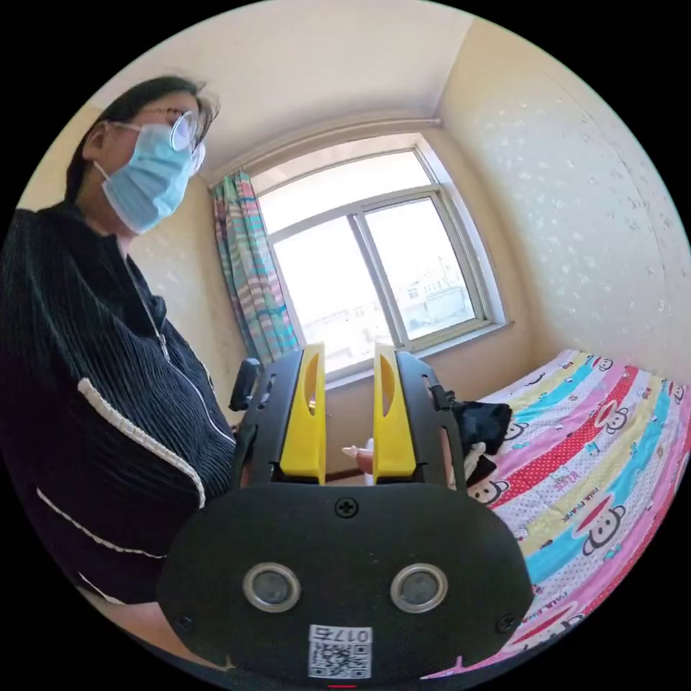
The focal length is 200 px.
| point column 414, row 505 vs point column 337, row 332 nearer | point column 414, row 505 |
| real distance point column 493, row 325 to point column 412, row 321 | 0.68 m |
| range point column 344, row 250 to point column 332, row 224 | 0.26 m |
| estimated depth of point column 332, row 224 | 1.46 m |
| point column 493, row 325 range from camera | 1.34 m |
